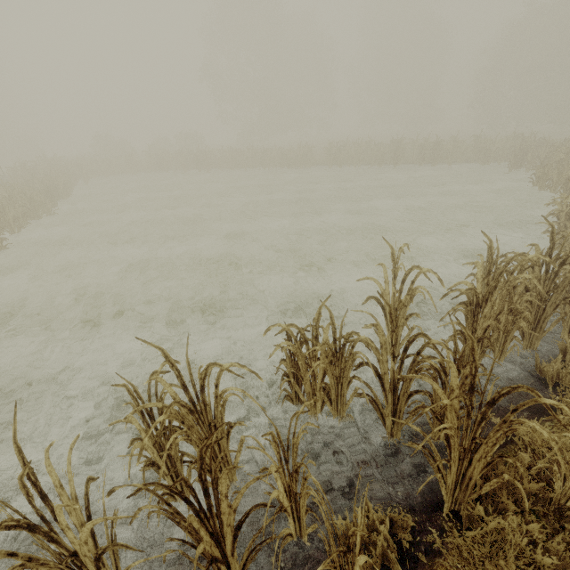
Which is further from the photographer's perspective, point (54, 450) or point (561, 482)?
point (54, 450)

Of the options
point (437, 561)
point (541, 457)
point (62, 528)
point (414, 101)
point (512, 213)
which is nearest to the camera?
point (62, 528)

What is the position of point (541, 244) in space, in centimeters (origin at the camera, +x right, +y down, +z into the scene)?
(724, -114, 803)

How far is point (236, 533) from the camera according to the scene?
79.4 inches

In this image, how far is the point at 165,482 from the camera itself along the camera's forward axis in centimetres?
319

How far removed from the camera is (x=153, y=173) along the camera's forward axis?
87.1ft

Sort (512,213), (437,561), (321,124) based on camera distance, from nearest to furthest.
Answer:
(437,561)
(512,213)
(321,124)

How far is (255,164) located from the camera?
24.5 meters

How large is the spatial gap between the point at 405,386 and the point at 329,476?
1.27 meters

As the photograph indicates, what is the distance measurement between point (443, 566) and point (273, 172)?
23575 millimetres

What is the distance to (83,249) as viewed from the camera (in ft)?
35.0

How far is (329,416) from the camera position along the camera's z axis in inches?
147

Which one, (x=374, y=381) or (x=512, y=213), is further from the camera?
(x=512, y=213)

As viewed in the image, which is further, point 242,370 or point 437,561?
point 242,370

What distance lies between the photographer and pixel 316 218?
12.6 m

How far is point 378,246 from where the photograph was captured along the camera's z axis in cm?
930

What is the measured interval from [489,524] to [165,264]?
9.09 metres

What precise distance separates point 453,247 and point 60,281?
38.6ft

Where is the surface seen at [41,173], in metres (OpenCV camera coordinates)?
(-16.29, -7.48, 19.06)

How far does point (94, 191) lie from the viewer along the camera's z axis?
20672mm

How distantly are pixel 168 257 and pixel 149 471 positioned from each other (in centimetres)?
737

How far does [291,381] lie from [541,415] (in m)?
3.02
